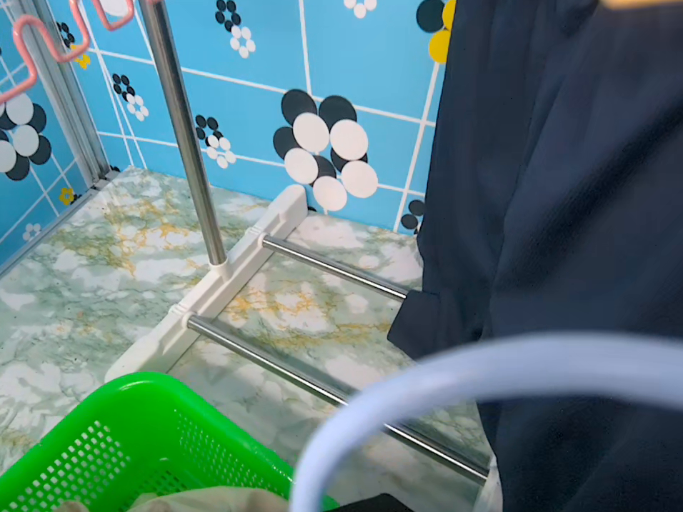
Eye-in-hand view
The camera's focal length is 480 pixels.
the spot at pixel (7, 231) range from camera:
742 millimetres.
viewer distance to the spot at pixel (138, 59):
705 millimetres.
the spot at pixel (79, 345) z-depth:
576 millimetres.
the spot at pixel (36, 101) z distance from camera:
753 millimetres.
camera depth of the spot at pixel (137, 353):
524 millimetres.
dist the spot at pixel (36, 101) to the spot at pixel (93, 368):
472 millimetres.
